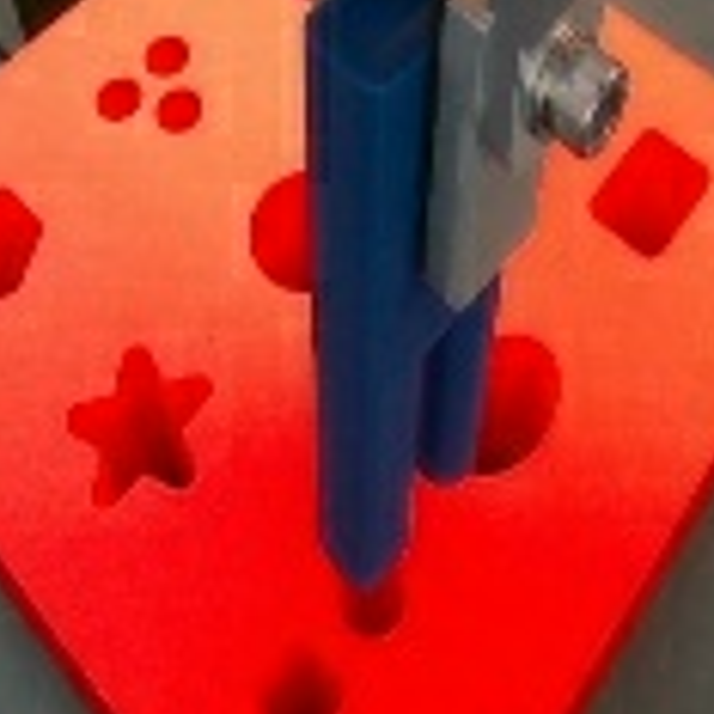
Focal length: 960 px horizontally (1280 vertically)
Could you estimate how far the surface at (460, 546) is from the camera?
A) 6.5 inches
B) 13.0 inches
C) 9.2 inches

C

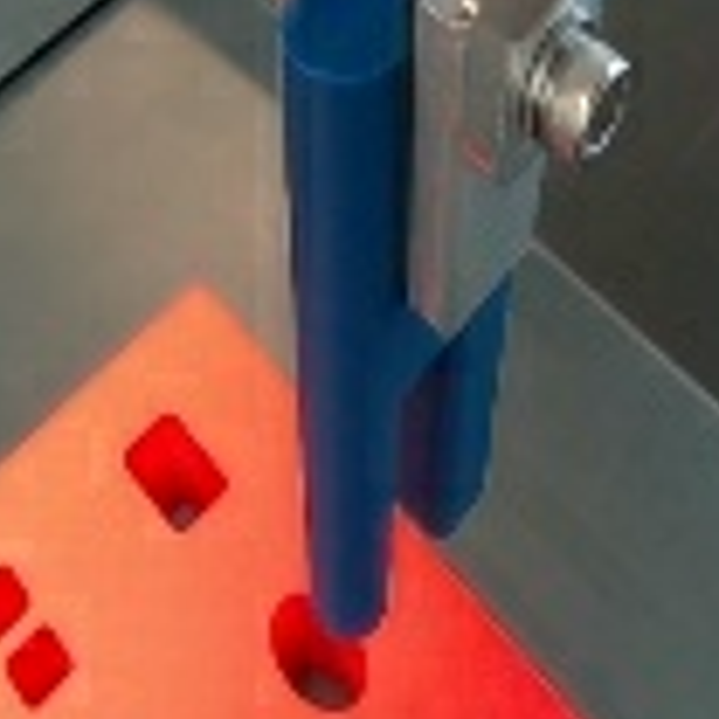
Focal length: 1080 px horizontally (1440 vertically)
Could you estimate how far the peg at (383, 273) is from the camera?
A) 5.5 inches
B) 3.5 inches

A

